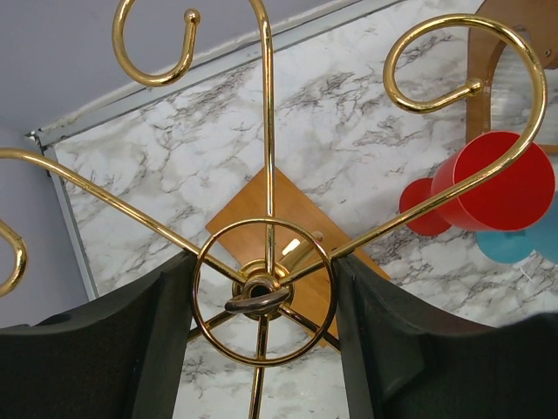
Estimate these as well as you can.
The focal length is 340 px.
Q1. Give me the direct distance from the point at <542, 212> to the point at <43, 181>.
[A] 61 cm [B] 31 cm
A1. A

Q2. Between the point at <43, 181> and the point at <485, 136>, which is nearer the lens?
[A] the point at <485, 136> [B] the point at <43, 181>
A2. A

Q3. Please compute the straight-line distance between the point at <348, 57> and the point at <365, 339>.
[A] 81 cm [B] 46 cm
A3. B

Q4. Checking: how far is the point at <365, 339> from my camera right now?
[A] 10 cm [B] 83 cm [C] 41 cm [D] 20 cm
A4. A

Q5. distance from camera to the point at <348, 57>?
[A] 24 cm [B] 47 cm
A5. B

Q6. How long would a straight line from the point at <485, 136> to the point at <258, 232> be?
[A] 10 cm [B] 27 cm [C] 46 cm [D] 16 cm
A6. B

